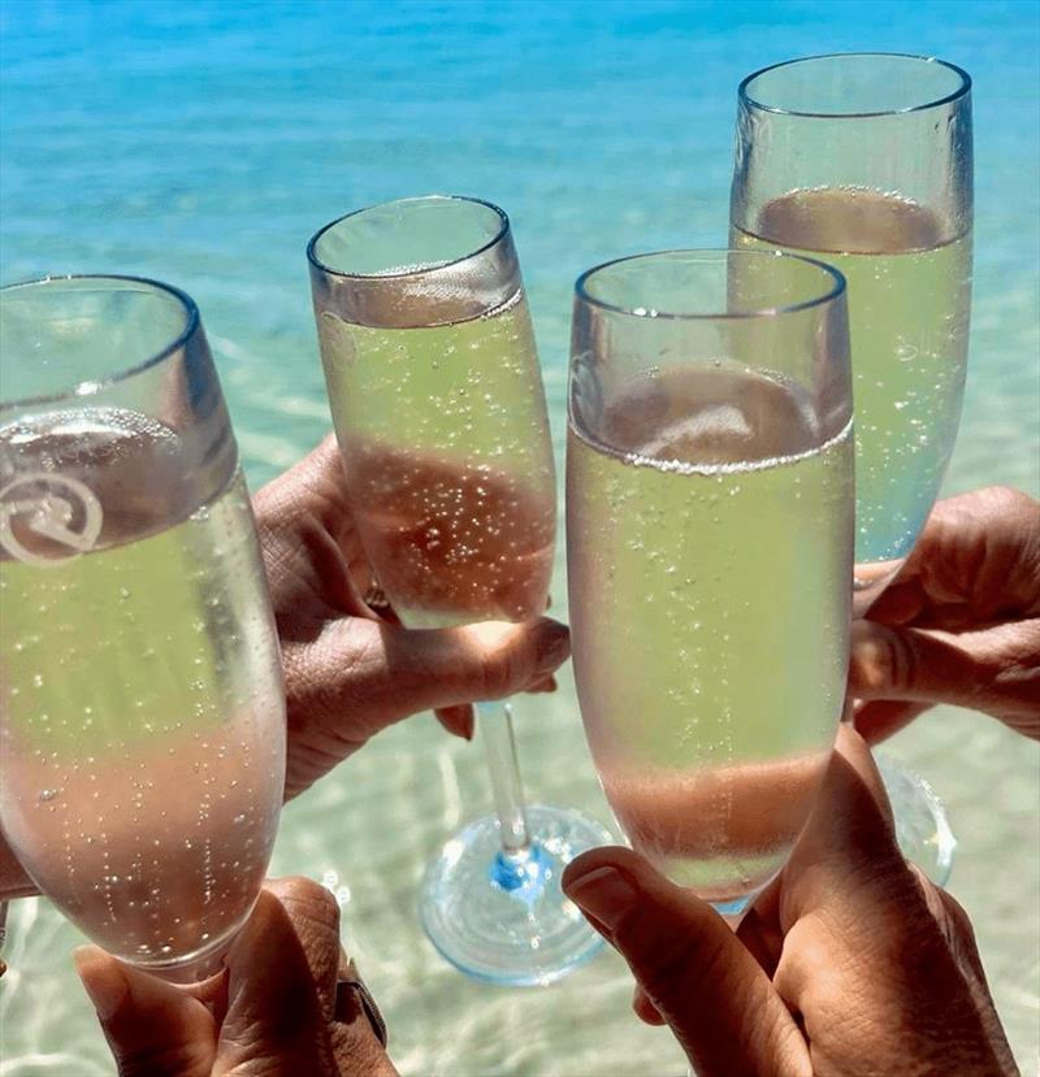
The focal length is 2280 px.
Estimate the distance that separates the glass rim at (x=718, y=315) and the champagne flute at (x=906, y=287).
approx. 11.0 cm
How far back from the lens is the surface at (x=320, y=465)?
approx. 61.3 cm
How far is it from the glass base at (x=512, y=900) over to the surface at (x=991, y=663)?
approx. 17.5 cm
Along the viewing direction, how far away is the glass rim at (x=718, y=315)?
approx. 41.8 cm
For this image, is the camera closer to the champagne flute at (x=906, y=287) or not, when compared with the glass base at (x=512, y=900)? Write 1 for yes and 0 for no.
1
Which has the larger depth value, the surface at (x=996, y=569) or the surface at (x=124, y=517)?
the surface at (x=996, y=569)
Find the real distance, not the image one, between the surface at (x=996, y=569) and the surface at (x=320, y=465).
approx. 18.3 cm
